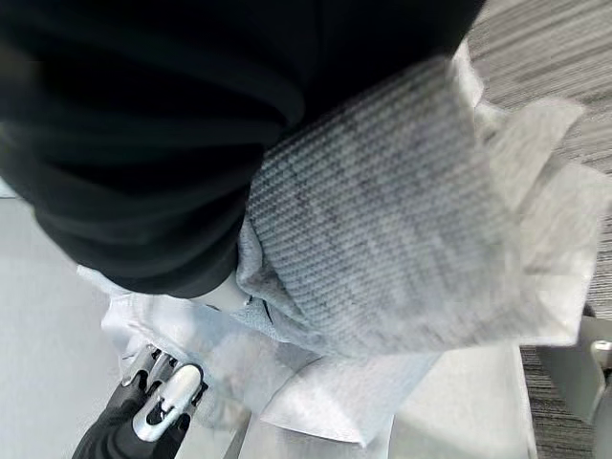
| 3D distance between the surface at (x=511, y=49) and the surface at (x=380, y=399) (centimetres) | 63.8 |
| 3D distance between the surface at (x=326, y=380) and the surface at (x=155, y=426) (centimetres) | 12.1 |
| 3D distance between the surface at (x=577, y=318) and the surface at (x=17, y=301) (centimetres) | 61.8 |
| camera range to the surface at (x=511, y=49) (centimetres) | 52.1 |
| the surface at (x=380, y=399) camera depth (centimetres) | 18.4 |
| camera-to-surface at (x=155, y=426) distance (centimetres) | 20.5 |
